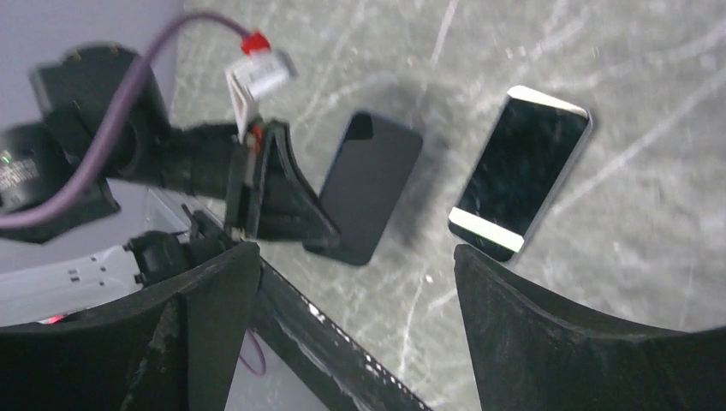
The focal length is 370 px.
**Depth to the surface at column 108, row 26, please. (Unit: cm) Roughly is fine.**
Estimated at 60 centimetres.

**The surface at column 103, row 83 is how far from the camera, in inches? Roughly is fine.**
Roughly 9 inches from the viewpoint.

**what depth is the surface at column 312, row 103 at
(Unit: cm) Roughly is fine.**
About 46 centimetres.

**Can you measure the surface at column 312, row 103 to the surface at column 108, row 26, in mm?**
I'd say 409 millimetres.

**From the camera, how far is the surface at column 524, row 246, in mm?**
Its depth is about 323 millimetres.

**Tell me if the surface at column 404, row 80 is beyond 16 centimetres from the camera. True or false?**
true

